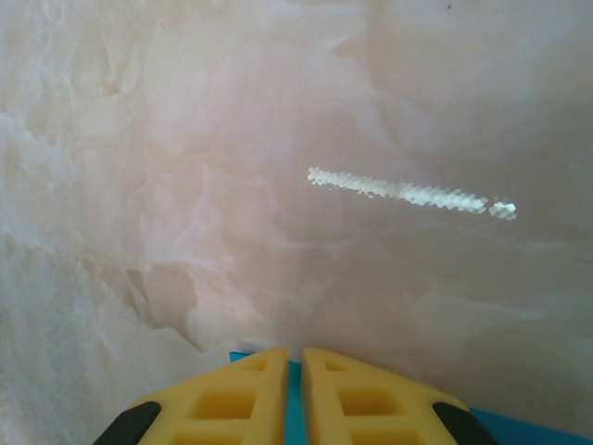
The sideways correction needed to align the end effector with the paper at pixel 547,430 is 43 millimetres to the right.
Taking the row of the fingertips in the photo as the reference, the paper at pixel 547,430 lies below it.
